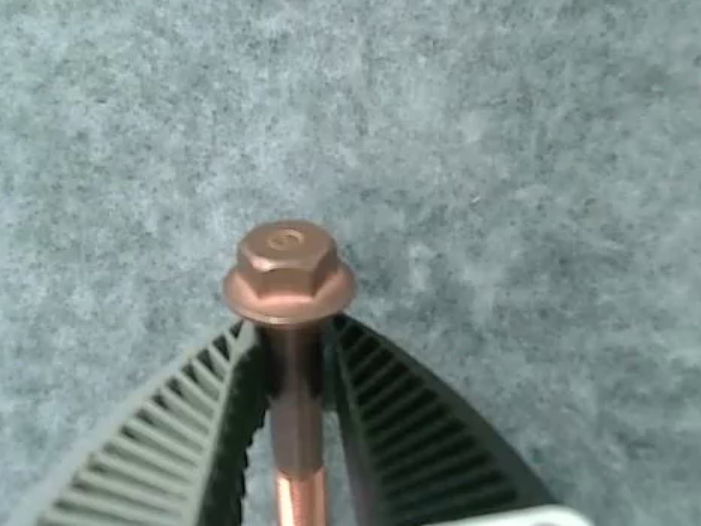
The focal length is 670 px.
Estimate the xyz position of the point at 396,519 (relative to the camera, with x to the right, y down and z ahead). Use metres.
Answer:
(0.006, 0.032, 0.086)

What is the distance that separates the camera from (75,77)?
5.72 inches

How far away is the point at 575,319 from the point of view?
145 millimetres

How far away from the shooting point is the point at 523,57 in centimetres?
15.0

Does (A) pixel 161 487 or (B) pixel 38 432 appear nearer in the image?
(A) pixel 161 487

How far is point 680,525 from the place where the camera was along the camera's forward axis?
5.60 inches

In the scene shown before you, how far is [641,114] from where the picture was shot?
0.492 ft

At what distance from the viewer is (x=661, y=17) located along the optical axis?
0.15 meters

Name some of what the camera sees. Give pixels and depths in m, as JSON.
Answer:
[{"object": "copper-coloured flange-head bolt", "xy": [291, 274], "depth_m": 0.110}]

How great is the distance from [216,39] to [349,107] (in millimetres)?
33

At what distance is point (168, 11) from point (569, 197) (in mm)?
97

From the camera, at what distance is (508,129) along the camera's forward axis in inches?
5.86

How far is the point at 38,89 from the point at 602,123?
123 millimetres

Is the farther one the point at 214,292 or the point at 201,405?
the point at 214,292

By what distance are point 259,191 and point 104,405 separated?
0.181ft

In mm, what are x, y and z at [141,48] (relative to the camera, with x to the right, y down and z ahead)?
(-45, -47, 147)

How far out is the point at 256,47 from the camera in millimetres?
148
